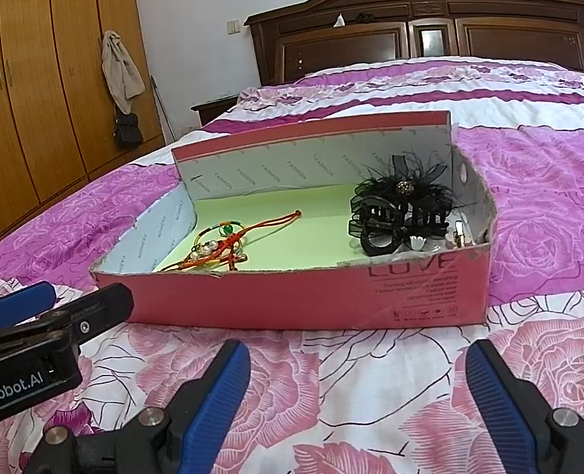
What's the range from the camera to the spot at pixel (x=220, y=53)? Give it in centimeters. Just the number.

209.4

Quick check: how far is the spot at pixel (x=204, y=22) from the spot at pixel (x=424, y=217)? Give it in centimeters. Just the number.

233.7

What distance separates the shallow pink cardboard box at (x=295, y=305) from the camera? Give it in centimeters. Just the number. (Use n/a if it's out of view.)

19.6

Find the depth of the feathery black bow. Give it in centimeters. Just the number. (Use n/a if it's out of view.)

24.6

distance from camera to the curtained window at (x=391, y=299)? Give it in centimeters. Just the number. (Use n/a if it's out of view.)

n/a

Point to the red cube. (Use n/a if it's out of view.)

n/a

